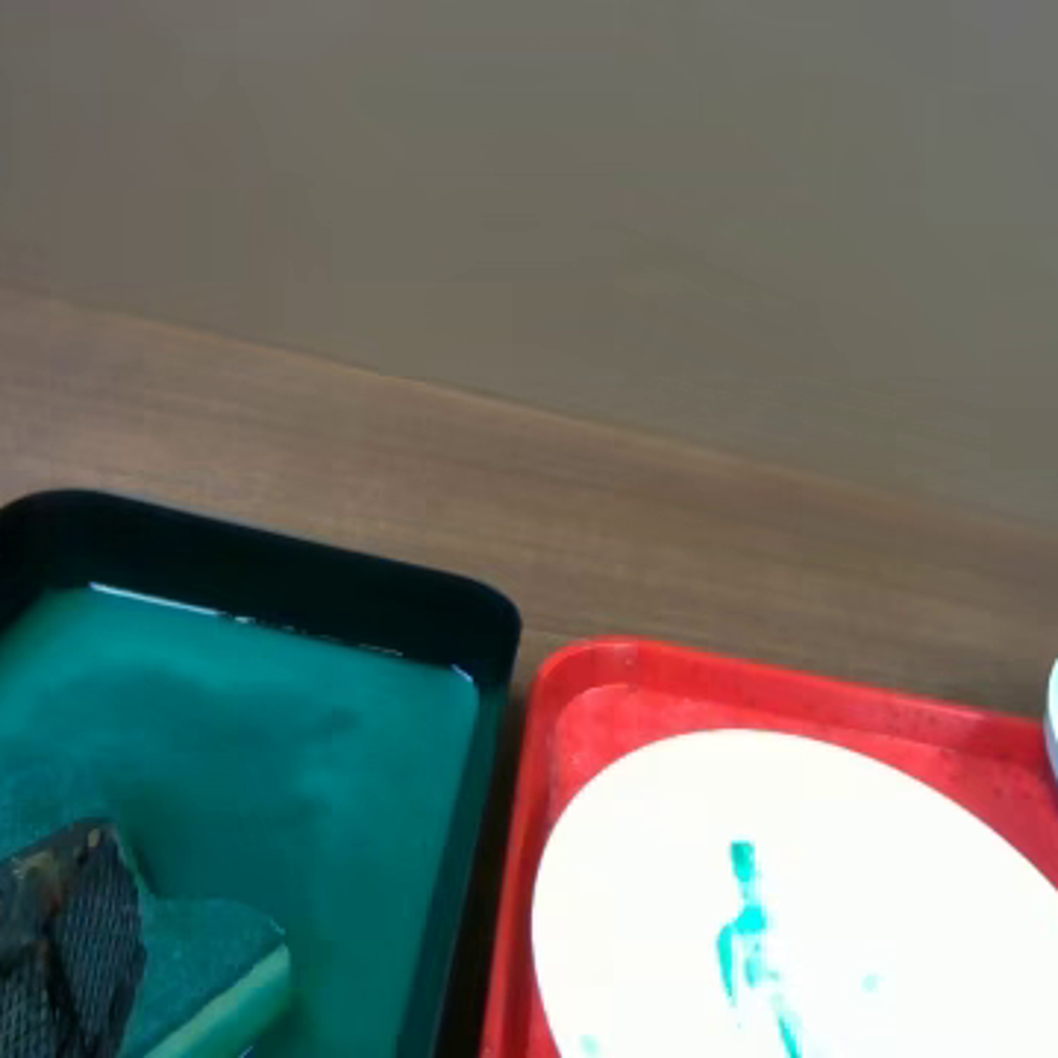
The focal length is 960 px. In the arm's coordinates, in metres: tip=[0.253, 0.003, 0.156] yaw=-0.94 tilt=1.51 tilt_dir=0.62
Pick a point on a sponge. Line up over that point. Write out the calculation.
Sponge: at (204, 947)
Going straight down, the gripper lands: below the image
Error right in the image ≈ -0.064 m
Error up in the image ≈ 0.082 m
Image right, in the arm's axes = (cos(yaw), sin(yaw)) = (cos(-0.94), sin(-0.94)) = (0.590, -0.808)
Image up, in the arm's axes = (-sin(yaw), cos(yaw)) = (0.808, 0.590)
Move = error right × image right + error up × image up = -0.064 × (0.590, -0.808) + 0.082 × (0.808, 0.590) = (0.028, 0.100) m
Target = tip + move = (0.253, 0.003) + (0.028, 0.100) = (0.281, 0.103) m
Distance to move = √(0.028² + 0.100²) = 0.104 m
Lined up before moving (within 0.02 m)? 0.104 ≥ 0.02, so no
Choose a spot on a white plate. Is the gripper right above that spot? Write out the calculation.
White plate: at (853, 853)
Going straight down, the gripper lands: below the image
Error right in the image ≈ 0.129 m
Error up in the image ≈ 0.172 m
Image right, in the arm's axes = (cos(yaw), sin(yaw)) = (cos(-0.94), sin(-0.94)) = (0.590, -0.808)
Image up, in the arm's axes = (-sin(yaw), cos(yaw)) = (0.808, 0.590)
Move = error right × image right + error up × image up = 0.129 × (0.590, -0.808) + 0.172 × (0.808, 0.590) = (0.215, -0.003) m
Target = tip + move = (0.253, 0.003) + (0.215, -0.003) = (0.468, 0.000) m
Distance to move = √(0.215² + (-0.003)²) = 0.215 m
Lined up (within 0.02 m)? 0.215 ≥ 0.02, so no
